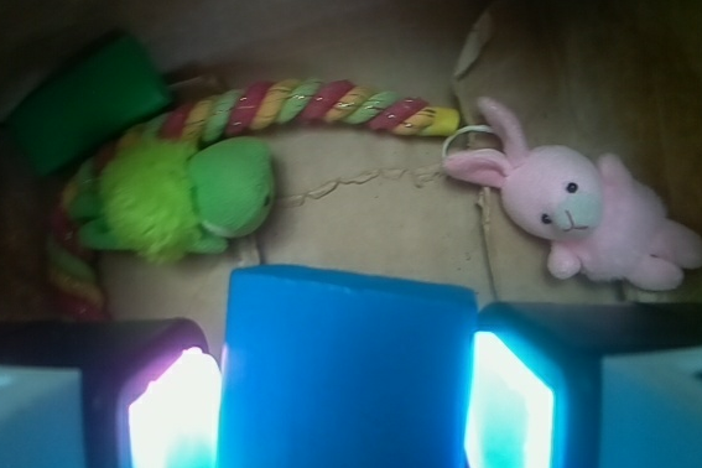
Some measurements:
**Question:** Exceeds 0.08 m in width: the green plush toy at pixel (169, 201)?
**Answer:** no

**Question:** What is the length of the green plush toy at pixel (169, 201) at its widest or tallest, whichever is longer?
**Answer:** 0.073 m

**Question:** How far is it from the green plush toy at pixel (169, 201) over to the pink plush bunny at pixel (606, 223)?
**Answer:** 0.165 m

